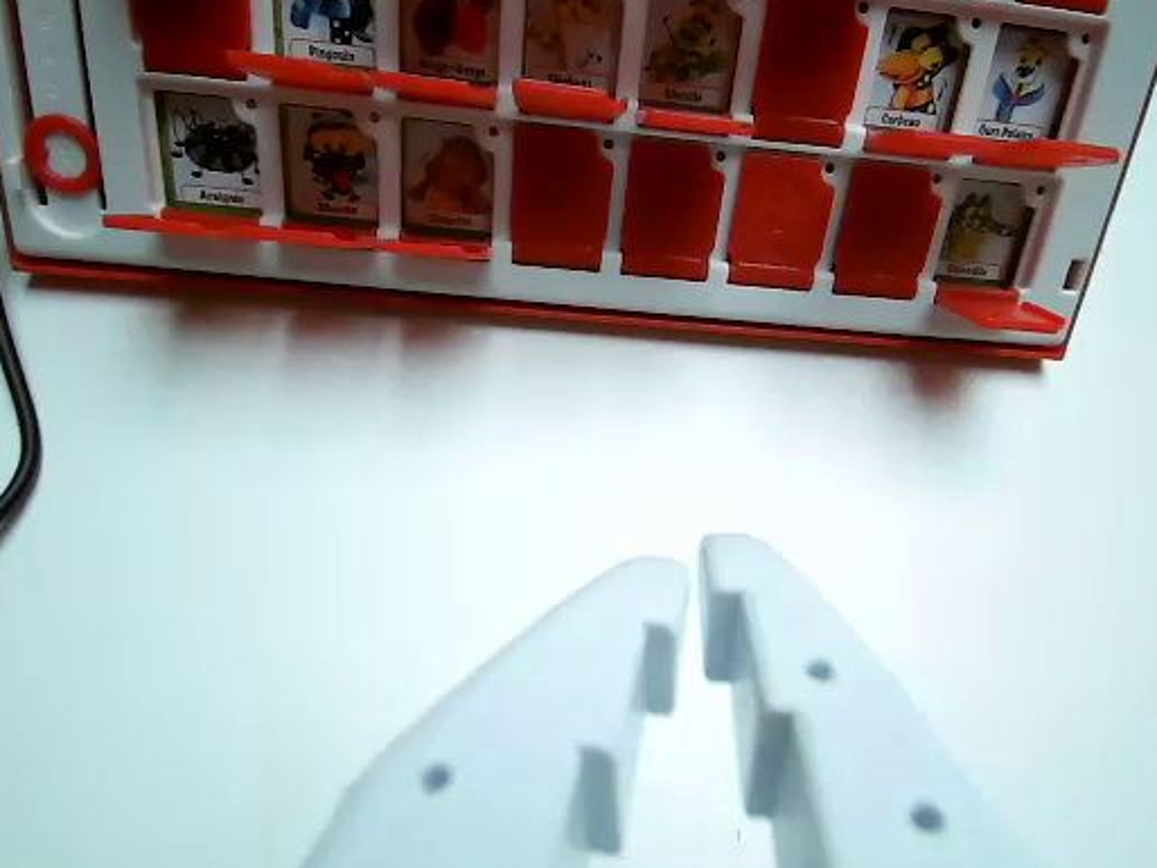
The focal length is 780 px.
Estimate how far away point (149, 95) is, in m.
0.20
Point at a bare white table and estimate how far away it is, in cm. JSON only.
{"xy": [334, 519], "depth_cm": 20.6}
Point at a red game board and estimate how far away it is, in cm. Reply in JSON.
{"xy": [558, 113], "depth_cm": 20.5}
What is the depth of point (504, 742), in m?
0.07
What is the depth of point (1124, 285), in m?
0.27
